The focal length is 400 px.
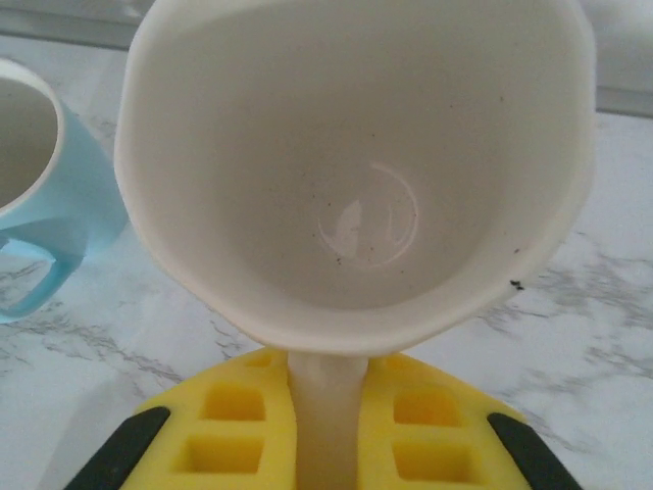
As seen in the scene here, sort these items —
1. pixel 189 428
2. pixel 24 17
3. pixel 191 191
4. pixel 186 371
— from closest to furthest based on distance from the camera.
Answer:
pixel 189 428 < pixel 191 191 < pixel 186 371 < pixel 24 17

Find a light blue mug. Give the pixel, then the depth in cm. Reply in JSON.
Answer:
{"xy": [41, 194], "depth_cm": 17.0}

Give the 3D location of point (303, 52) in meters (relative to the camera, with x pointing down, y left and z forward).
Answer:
(-0.047, 0.005, 0.098)

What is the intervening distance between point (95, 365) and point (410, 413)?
0.789 feet

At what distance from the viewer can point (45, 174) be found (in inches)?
6.63

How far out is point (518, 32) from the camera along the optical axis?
0.250ft

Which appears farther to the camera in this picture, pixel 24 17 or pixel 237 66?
pixel 24 17

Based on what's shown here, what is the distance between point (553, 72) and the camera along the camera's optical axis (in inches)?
2.83

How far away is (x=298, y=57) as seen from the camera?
0.10 m

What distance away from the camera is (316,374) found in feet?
0.24

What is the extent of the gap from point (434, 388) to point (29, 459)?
0.877 feet

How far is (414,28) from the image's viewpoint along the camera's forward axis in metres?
0.09

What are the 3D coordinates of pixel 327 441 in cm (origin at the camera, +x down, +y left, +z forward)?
(3.4, 0.0, 6.8)

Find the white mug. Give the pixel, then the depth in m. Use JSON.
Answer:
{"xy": [357, 163], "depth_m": 0.131}

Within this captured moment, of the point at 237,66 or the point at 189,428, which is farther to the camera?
the point at 237,66

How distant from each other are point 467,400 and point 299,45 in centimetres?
8.5

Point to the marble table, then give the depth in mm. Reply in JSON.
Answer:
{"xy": [612, 306], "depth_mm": 285}

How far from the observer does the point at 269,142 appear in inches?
4.45

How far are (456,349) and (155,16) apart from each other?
0.831 ft

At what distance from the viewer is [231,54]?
90mm
